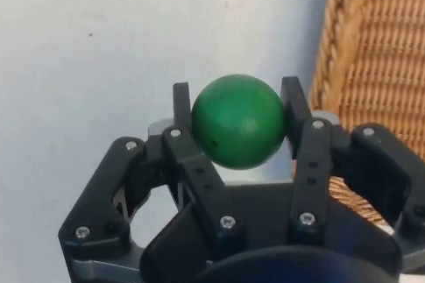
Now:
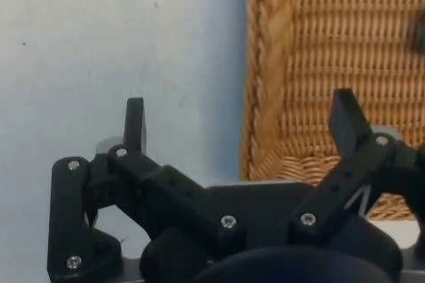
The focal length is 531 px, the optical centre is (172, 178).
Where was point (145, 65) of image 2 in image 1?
[206, 62]
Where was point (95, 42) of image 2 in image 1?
[160, 36]
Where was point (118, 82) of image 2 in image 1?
[178, 77]
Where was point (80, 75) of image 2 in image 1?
[141, 67]
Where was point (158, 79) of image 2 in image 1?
[217, 76]
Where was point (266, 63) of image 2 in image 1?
[335, 69]
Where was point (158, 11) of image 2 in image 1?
[227, 11]
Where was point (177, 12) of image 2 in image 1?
[246, 13]
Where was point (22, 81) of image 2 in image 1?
[83, 68]
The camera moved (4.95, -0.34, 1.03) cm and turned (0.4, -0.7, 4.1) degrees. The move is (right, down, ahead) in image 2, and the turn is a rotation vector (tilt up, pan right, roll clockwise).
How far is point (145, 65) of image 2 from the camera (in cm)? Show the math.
Match in image 1: (206, 62)
Lens distortion: small
Without the rotation = (206, 62) rotated by (-0.4, 0.7, -4.1) degrees = (204, 63)
Shift in x = 204 - 145 = 59 px
Pixels from centre = 204 - 172 = 32 px
Depth = (focal length * move right - pixels from centre * move ahead) / shift = (531 * 4.95 - 32 * 1.03) / 59 = (2628.45 - 32.96) / 59 = 2595.49 / 59 = 44.0 cm
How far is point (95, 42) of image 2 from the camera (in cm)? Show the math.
Match in image 1: (160, 36)
Lens distortion: small
Without the rotation = (160, 36) rotated by (-0.4, 0.7, -4.1) degrees = (157, 41)
Shift in x = 157 - 95 = 62 px
Pixels from centre = 157 - 172 = -15 px
Depth = (focal length * move right - pixels from centre * move ahead) / shift = (531 * 4.95 - (-15) * 1.03) / 62 = (2628.45 - (-15.45)) / 62 = 2643.9 / 62 = 42.6 cm
